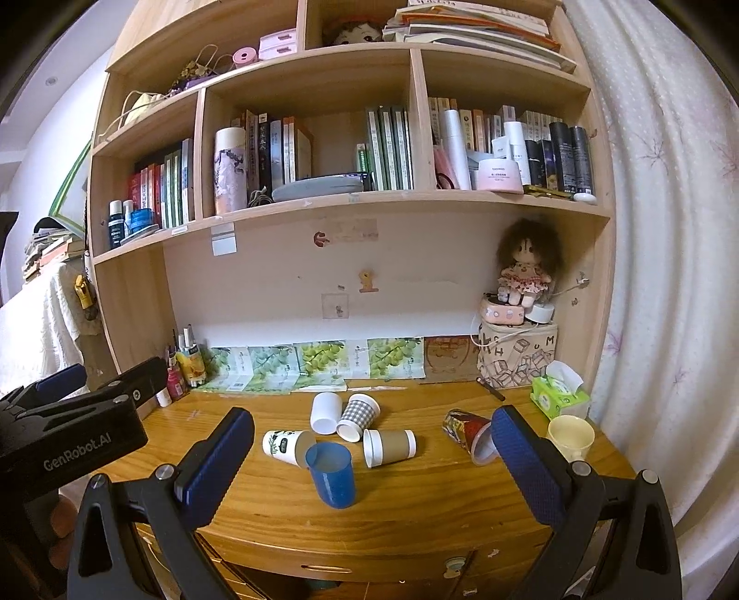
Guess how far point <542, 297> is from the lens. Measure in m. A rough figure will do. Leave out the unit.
0.62
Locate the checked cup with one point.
<357, 417>
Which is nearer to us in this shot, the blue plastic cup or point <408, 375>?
blue plastic cup
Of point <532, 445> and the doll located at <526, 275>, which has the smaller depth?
point <532, 445>
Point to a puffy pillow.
Can't see any puffy pillow
